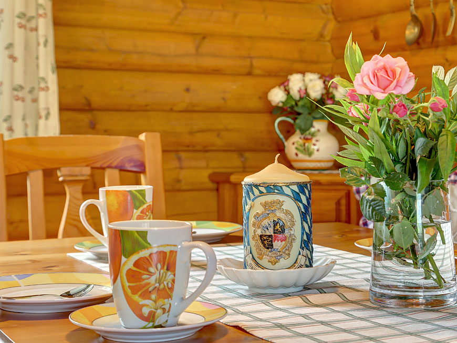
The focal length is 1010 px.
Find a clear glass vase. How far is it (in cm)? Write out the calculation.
Pixel: (414, 249)
Edges: (409, 306), (430, 182)
Size in the image = √((430 - 409)² + (306 - 182)²) = 126 px
Physical size ≈ 15.2 cm
Distance = focal length · physical size / size in the image = 1010 · 15.2 / 126 = 121.8 cm
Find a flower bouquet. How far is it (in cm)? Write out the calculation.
Pixel: (419, 165)
Edges: (413, 305), (434, 66)
Size in the image = √((434 - 413)² + (305 - 66)²) = 240 px
Physical size ≈ 28.8 cm
Distance = focal length · physical size / size in the image = 1010 · 28.8 / 240 = 121.2 cm
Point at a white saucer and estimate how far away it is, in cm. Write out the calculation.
Pixel: (274, 276)
Edges: (218, 271), (331, 270)
Size in the image = √((331 - 218)² + (271 - 270)²) = 113 px
Physical size ≈ 14.5 cm
Distance = focal length · physical size / size in the image = 1010 · 14.5 / 113 = 129.6 cm
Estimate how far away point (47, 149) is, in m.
1.869
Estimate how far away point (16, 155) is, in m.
1.839
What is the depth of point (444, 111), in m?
1.201
